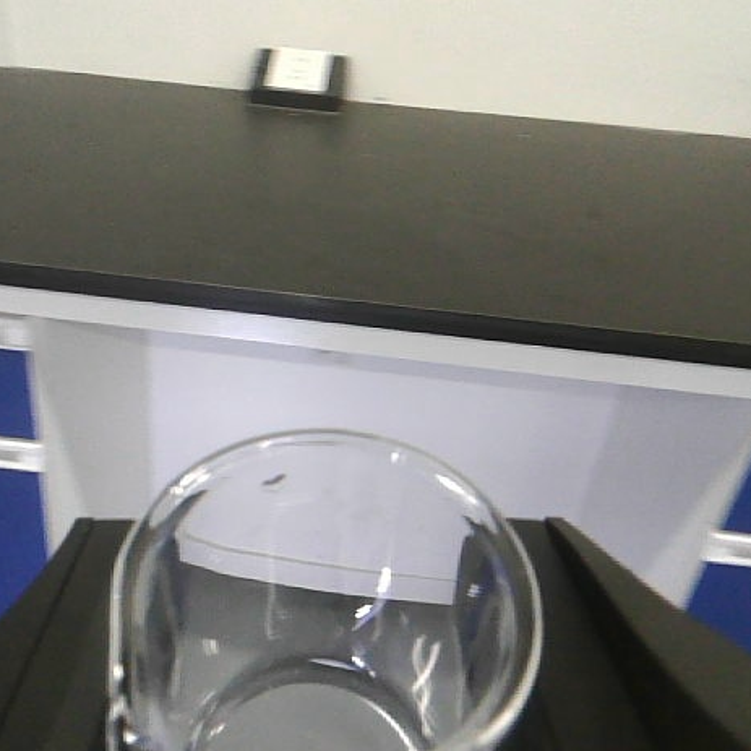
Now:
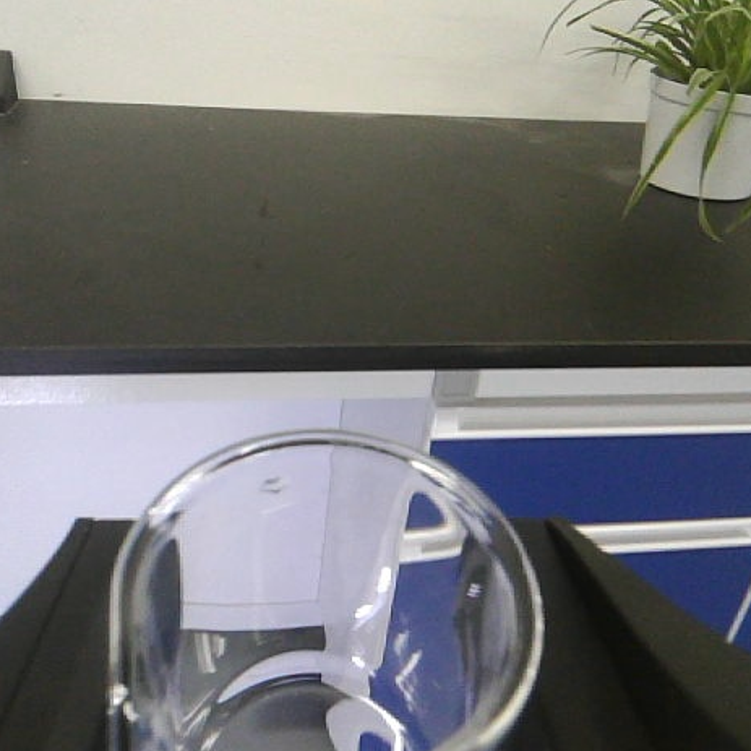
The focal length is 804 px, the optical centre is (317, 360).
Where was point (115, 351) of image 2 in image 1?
[493, 318]
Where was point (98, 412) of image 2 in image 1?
[388, 385]
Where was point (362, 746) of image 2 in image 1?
out of view
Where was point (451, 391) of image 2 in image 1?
out of view
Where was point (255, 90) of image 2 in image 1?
[562, 102]
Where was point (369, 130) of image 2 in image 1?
[677, 147]
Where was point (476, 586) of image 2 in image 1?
on the gripper
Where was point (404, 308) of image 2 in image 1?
out of view
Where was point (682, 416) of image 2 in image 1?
out of view
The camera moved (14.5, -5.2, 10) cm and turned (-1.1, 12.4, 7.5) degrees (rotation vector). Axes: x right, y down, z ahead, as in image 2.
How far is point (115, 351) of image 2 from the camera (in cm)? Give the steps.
Match in image 1: (493, 318)
Lens distortion: small
Corrected for the turn = (493, 318) rotated by (1.1, -12.4, -7.5) degrees = (309, 293)
Disparity in x = 309 - 115 = 194 px
Pixels from centre = 309 - 317 = -8 px
Depth = (focal length × move right - pixels from centre × move ahead) / disparity = (804 × 14.5 - (-8) × 10) / 194 = (11658 - (-80)) / 194 = 11738 / 194 = 60.5 cm
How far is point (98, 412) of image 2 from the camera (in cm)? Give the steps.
Match in image 1: (388, 385)
Lens distortion: small
Corrected for the turn = (388, 385) rotated by (1.1, -12.4, -7.5) degrees = (215, 372)
Disparity in x = 215 - 98 = 117 px
Pixels from centre = 215 - 317 = -102 px
Depth = (focal length × move right - pixels from centre × move ahead) / disparity = (804 × 14.5 - (-102) × 10) / 117 = (11658 - (-1020)) / 117 = 12678 / 117 = 108.4 cm
